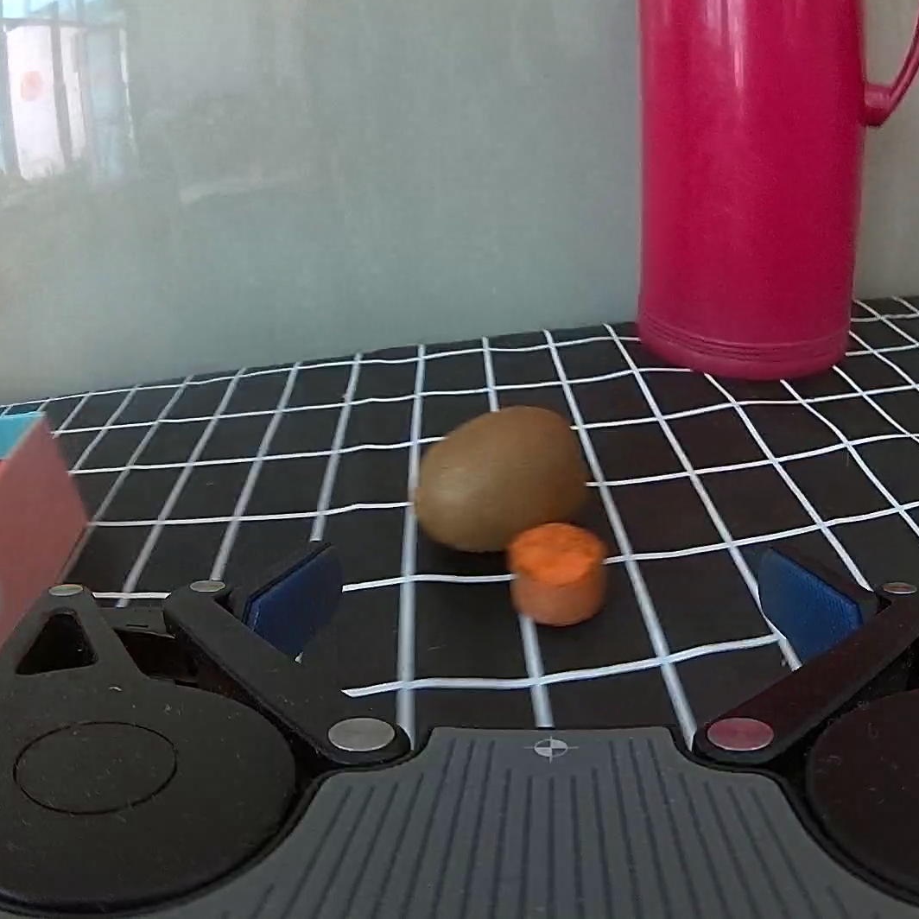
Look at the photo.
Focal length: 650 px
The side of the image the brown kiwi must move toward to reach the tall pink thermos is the right.
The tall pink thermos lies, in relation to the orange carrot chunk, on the right side of it in the image.
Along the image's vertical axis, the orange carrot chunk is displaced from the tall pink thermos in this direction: down.
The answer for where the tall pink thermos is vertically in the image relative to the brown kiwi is up.
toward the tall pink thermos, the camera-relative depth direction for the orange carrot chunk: farther
